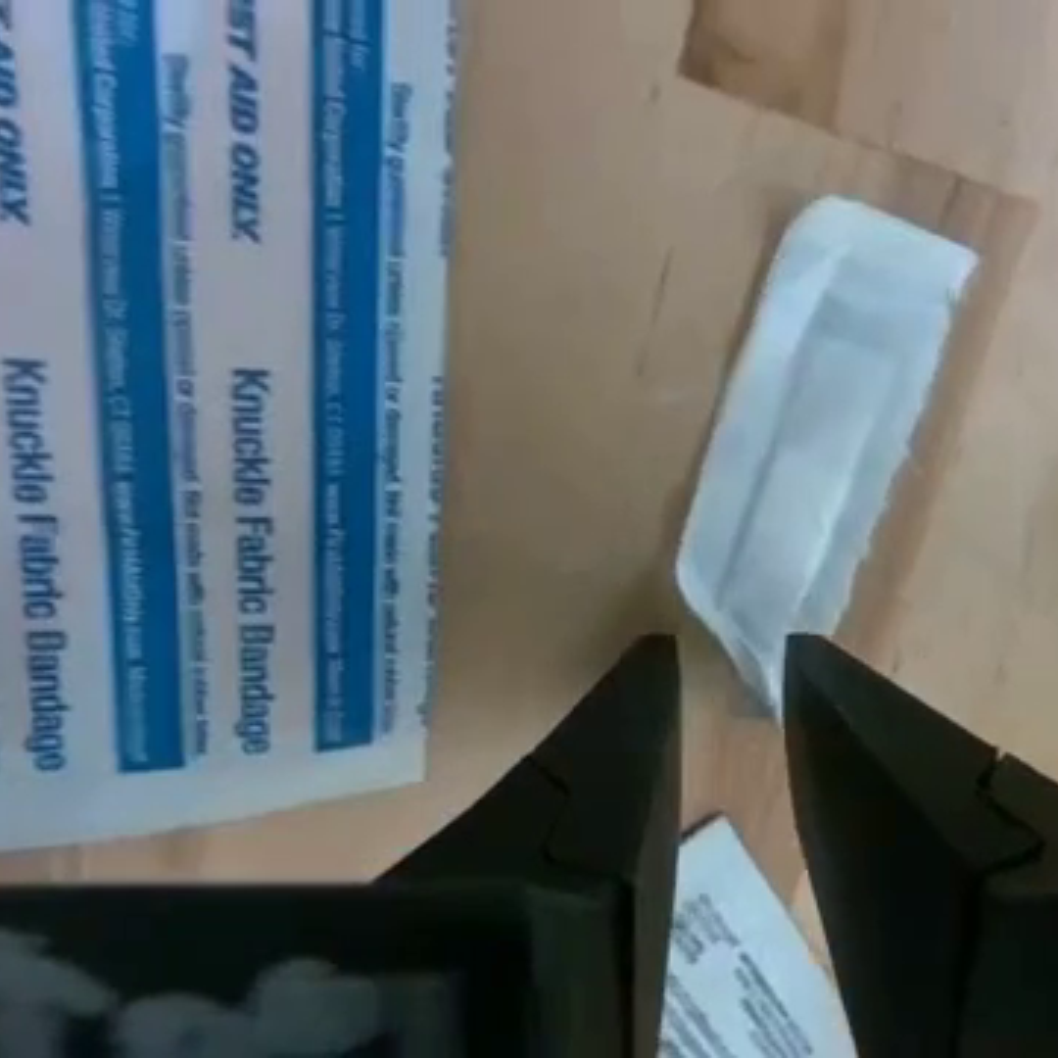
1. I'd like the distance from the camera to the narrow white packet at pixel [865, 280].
Approx. 10.1 centimeters.
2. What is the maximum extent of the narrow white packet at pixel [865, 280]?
Approx. 5.1 centimeters.
